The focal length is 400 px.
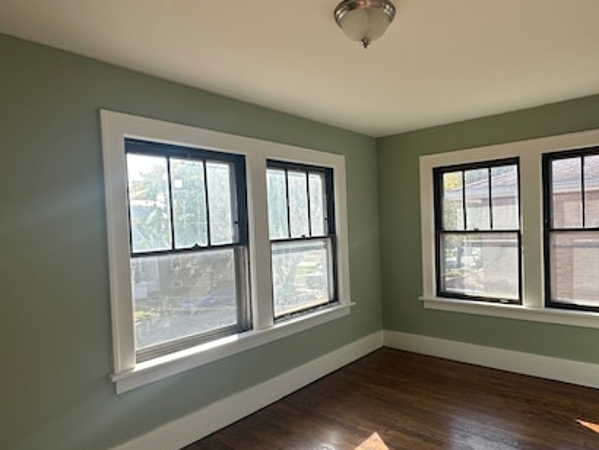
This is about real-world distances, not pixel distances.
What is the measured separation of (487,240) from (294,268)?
193cm

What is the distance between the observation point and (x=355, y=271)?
427cm

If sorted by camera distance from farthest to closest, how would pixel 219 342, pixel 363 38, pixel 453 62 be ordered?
pixel 219 342 → pixel 453 62 → pixel 363 38

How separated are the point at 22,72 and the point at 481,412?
3603 millimetres

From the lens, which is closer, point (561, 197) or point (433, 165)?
point (561, 197)

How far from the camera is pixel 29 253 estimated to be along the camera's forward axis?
2.29 meters

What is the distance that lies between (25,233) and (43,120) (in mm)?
604

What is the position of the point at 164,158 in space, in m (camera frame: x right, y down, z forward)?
(-0.88, -0.44, 2.86)

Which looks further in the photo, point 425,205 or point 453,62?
point 425,205

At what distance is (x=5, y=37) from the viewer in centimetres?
227

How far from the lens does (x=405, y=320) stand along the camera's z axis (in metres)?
4.36

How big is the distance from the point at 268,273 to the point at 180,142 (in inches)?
47.6

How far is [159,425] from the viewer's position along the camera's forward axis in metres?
2.70

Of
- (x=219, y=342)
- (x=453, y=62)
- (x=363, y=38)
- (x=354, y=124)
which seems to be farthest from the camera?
(x=354, y=124)

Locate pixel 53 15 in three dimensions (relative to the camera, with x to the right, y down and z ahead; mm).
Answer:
(-1103, -958, 2053)

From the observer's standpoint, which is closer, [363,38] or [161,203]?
[363,38]

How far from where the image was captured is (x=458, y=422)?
272 cm

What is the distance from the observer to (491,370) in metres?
3.59

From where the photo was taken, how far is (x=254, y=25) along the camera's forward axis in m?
2.06

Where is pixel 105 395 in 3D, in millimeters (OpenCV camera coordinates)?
(-1107, 1004, 2492)

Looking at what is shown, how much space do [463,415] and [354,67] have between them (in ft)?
8.60

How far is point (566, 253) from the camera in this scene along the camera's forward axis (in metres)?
3.22

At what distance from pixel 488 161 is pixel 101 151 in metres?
3.20
